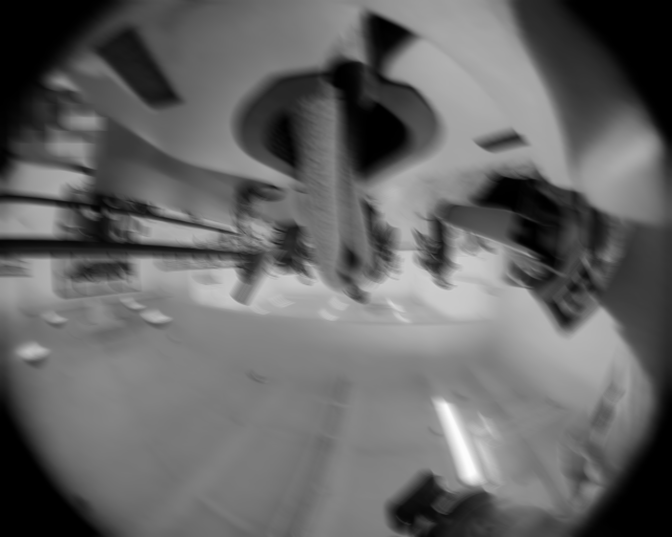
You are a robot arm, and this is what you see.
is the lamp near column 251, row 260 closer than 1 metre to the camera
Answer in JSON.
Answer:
{"value": true}
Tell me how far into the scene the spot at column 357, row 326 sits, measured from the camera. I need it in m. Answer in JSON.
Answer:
{"value_m": 2.84}
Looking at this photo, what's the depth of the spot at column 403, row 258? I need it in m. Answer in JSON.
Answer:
{"value_m": 5.56}
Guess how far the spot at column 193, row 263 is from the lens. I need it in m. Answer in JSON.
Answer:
{"value_m": 4.23}
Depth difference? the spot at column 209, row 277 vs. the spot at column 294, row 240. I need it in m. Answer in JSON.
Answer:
{"value_m": 3.03}
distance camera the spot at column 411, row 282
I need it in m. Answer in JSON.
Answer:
{"value_m": 5.45}
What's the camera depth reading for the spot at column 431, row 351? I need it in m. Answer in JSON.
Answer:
{"value_m": 2.51}
